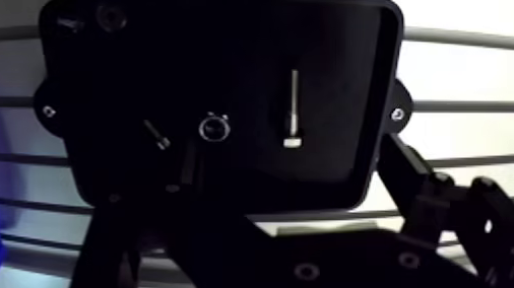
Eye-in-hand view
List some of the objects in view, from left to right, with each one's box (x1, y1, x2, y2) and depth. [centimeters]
1. small metal screw: [57, 17, 84, 33]; 20.4 cm
2. small metal screw: [97, 5, 127, 32]; 20.6 cm
3. small metal screw: [143, 120, 171, 150]; 23.9 cm
4. small metal screw: [283, 69, 303, 148]; 22.5 cm
5. small metal screw: [391, 107, 405, 122]; 22.8 cm

